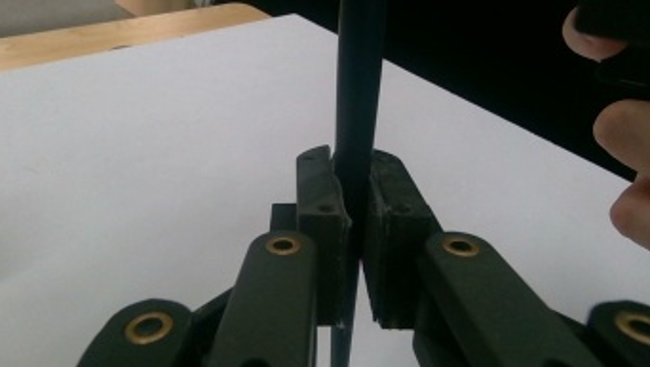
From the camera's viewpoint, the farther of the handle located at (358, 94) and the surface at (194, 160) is the surface at (194, 160).
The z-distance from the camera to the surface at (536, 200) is 369 mm.
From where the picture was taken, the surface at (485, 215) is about 338 mm away.
